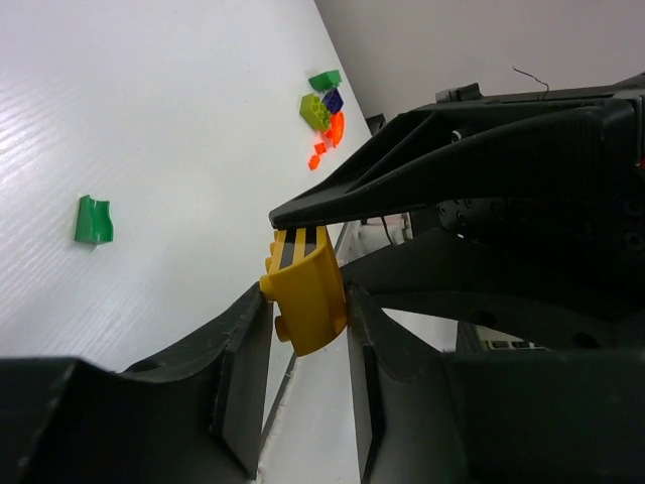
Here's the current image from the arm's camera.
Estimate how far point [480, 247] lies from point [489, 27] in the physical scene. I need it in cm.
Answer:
65.8
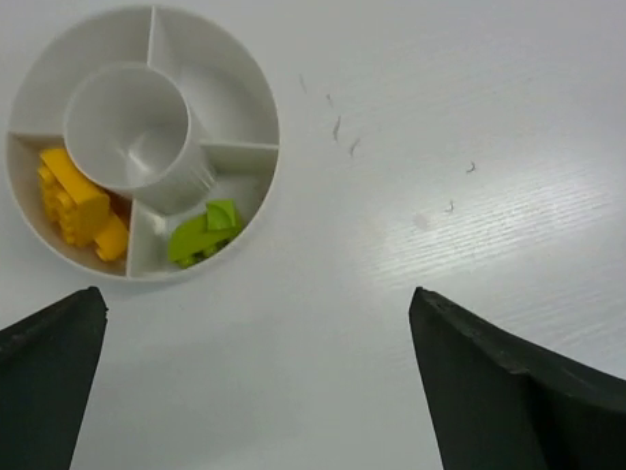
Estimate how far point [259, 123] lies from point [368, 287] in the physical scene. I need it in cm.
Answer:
13.4
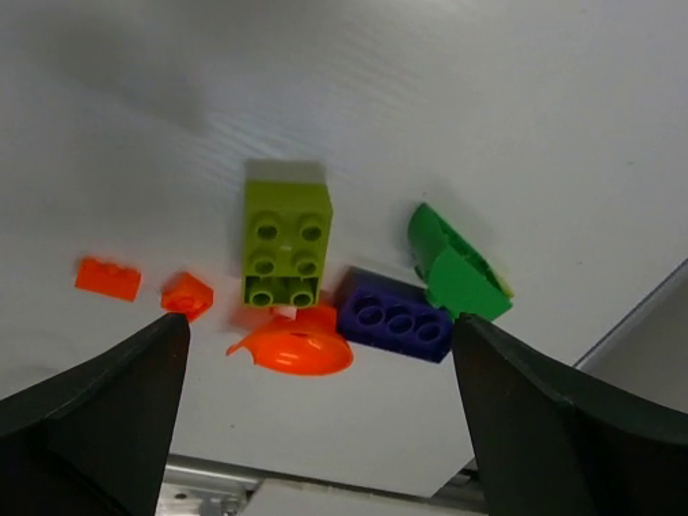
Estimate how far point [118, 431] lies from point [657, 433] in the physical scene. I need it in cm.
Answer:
8.7
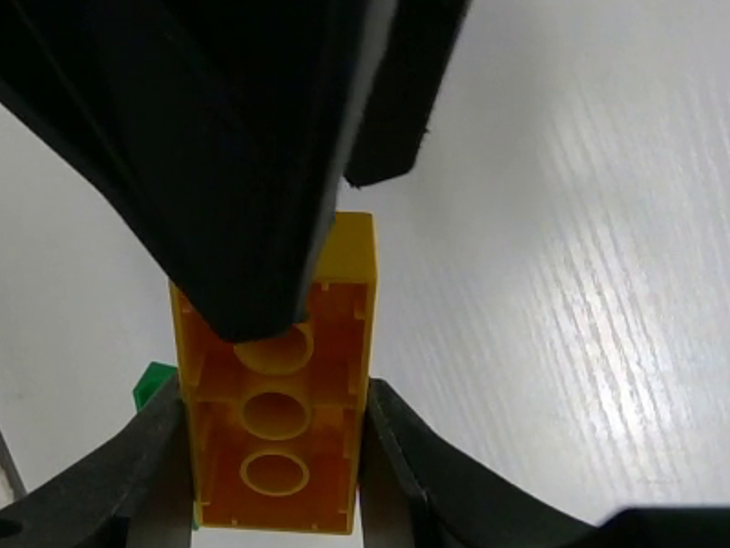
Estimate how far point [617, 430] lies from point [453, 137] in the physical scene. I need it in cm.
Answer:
12.3
